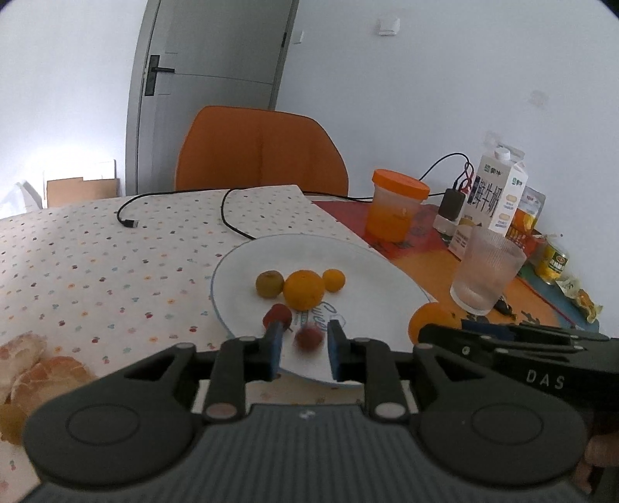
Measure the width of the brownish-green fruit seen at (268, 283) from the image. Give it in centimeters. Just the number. 2.7
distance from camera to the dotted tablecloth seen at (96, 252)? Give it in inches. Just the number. 11.0
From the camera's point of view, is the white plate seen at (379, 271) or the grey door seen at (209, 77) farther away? grey door
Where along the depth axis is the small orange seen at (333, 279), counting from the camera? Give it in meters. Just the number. 0.300
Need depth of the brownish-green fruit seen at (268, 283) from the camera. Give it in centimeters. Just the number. 26.6
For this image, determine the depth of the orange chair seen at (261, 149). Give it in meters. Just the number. 0.734
